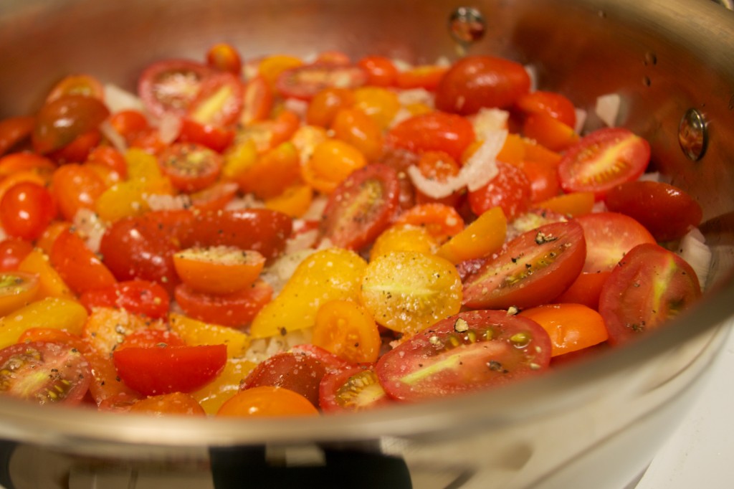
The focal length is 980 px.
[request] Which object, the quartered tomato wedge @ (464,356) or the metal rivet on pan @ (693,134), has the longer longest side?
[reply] quartered tomato wedge
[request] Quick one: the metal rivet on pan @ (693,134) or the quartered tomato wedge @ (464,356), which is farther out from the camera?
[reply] metal rivet on pan
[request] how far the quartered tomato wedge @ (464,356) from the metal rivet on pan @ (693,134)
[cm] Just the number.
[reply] 10.3
